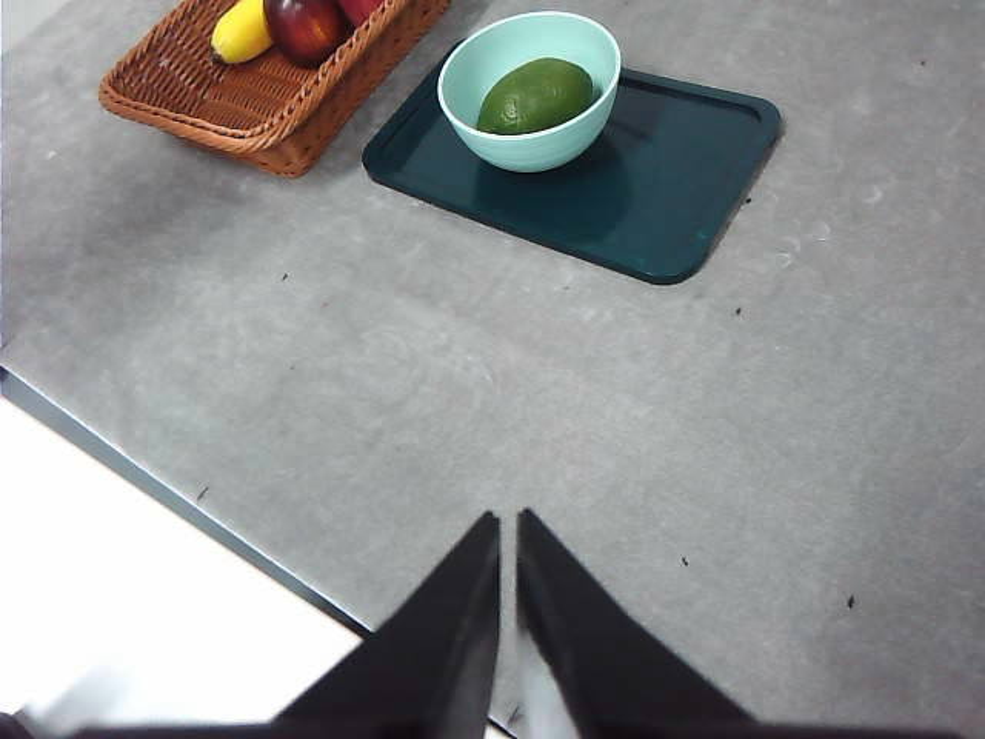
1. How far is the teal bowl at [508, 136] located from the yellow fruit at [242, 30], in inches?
11
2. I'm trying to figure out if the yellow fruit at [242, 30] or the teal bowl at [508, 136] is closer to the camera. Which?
teal bowl
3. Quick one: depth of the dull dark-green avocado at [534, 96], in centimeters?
45
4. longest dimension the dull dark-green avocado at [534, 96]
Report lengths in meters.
0.08
